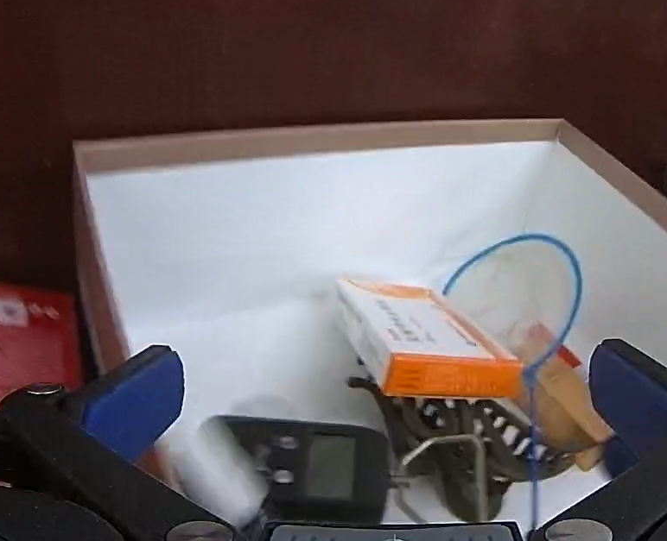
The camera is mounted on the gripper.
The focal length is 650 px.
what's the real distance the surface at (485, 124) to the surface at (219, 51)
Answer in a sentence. From the surface at (485, 124) to the surface at (219, 51) it is 16.4 cm.
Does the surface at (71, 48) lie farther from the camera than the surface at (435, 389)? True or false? false
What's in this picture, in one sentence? A gripper's view into a white-lined open box of mixed items, with an orange-and-white carton lying on top of a dark openwork object.
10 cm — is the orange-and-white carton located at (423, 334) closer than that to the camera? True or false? false
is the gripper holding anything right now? No, the fingers look open and empty.
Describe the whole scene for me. An open box with a white interior and brown edges holds a jumble of items, including an orange-and-white carton, a black device with a small screen, a dark openwork object, a bent metal piece and a blue loop. A blurry white object is at the lower left of the box, and something red sits outside it on the left. Black gripper fingers with blue pads reach in from both sides, against a dark reddish-brown background.
